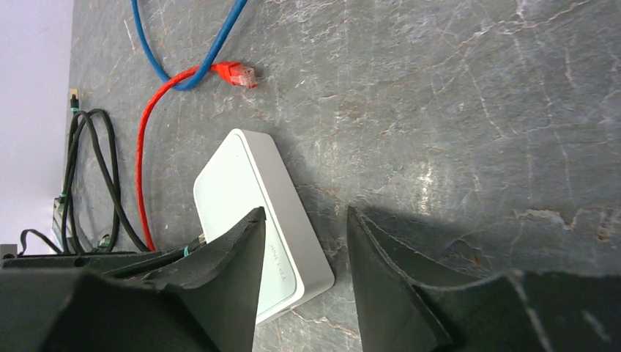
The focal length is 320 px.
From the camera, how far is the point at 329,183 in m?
0.16

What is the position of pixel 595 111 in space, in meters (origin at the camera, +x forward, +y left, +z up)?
(0.094, -0.086, 0.020)

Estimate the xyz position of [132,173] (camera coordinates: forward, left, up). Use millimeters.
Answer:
(368, 206, 4)

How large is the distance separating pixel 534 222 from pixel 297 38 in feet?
0.49

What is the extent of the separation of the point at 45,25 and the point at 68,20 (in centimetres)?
4.1

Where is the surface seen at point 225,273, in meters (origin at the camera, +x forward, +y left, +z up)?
(0.078, 0.021, -0.024)

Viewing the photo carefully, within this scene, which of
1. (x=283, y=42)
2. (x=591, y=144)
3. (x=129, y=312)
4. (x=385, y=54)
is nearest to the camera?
(x=129, y=312)

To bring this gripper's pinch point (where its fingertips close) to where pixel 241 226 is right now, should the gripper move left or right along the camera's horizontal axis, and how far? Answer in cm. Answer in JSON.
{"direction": "left", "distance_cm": 2.3}

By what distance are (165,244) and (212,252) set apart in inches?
9.59

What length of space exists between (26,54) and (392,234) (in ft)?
2.71

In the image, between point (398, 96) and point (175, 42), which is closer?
point (398, 96)

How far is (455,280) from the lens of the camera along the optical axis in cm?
6.8

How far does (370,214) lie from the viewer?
14.7cm

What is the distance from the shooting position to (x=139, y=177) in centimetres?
33.8

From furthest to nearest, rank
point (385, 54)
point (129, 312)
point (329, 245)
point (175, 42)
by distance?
1. point (175, 42)
2. point (329, 245)
3. point (385, 54)
4. point (129, 312)

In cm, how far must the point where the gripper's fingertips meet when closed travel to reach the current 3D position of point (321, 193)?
2.2

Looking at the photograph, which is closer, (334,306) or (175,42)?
(334,306)

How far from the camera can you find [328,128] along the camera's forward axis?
0.543 ft

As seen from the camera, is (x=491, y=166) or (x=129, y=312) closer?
(x=129, y=312)

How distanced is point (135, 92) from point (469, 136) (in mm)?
372

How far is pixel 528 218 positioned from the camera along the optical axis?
0.10 m

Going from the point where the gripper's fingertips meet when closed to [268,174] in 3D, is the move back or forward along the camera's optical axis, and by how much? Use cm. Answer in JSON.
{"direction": "forward", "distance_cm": 2.3}

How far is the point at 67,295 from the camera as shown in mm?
33

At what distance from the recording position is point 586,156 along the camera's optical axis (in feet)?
0.31

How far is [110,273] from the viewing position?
0.22 m

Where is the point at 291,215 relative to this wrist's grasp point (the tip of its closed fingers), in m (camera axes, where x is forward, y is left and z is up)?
(0.015, 0.008, -0.003)
